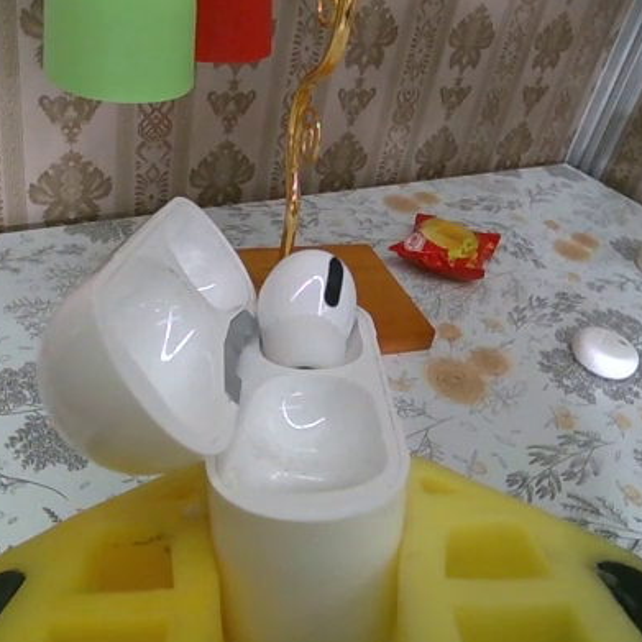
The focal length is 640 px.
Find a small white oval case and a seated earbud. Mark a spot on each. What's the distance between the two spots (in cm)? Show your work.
Small white oval case: at (605, 353), depth ~ 48.5 cm
Seated earbud: at (306, 304), depth ~ 8.9 cm
Offset across the image ~ 24.2 cm
Depth offset = 48.5 - 8.9 = 39.6 cm
Distance = sqrt(offset across the image**2 + depth offset**2) = sqrt(24.2**2 + 39.6**2) = 46.4 cm
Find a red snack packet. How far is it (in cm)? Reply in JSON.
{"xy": [444, 243], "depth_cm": 56.9}
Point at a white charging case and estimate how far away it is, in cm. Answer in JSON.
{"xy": [299, 473], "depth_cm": 6.4}
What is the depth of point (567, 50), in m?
0.784
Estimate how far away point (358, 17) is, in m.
0.598
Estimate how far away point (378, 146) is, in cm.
70.2
